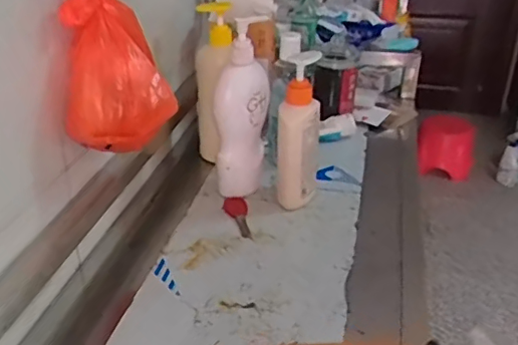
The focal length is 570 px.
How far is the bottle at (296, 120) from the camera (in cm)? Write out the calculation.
Edges: (301, 51), (295, 209)
True size ≈ 19.1 cm
Apparent size = √((301 - 295)² + (209 - 51)²) = 158 px
Depth = focal length × true size / apparent size = 570 × 19.1 / 158 = 68.9 cm
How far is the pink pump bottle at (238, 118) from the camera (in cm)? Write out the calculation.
Edges: (241, 17), (241, 197)
True size ≈ 22.1 cm
Apparent size = 197 - 17 = 180 px
Depth = focal length × true size / apparent size = 570 × 22.1 / 180 = 70.0 cm
